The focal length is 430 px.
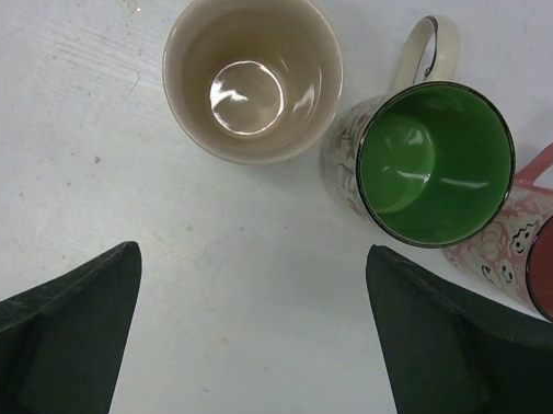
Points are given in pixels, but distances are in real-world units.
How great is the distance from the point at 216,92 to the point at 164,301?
18.2cm

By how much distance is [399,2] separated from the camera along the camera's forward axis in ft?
1.154

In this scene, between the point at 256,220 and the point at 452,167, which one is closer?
the point at 452,167

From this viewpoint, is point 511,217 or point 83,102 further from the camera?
point 83,102

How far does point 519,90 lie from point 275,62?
0.216 m

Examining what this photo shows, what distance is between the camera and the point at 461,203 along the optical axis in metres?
0.306

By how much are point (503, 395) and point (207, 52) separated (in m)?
0.249

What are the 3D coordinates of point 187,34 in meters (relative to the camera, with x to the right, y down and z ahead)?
(-0.045, -0.087, 0.214)

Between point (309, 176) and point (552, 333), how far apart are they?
0.974 ft

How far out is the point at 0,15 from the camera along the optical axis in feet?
1.052

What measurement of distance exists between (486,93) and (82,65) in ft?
1.103

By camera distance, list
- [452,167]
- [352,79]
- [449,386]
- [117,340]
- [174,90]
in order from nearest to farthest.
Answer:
[449,386] → [117,340] → [174,90] → [452,167] → [352,79]

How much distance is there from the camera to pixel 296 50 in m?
0.261

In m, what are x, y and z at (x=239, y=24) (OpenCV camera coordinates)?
(-0.022, -0.105, 0.245)

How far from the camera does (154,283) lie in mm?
366

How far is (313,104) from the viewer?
0.814 ft

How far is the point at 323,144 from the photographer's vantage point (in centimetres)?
35.0

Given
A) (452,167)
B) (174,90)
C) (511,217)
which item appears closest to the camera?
(174,90)

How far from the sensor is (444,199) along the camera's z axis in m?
0.331

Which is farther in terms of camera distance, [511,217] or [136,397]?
[136,397]

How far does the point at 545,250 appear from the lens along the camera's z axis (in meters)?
0.286

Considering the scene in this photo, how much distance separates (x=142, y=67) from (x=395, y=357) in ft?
0.986

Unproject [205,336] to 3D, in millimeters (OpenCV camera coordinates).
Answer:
(-63, 114, 378)
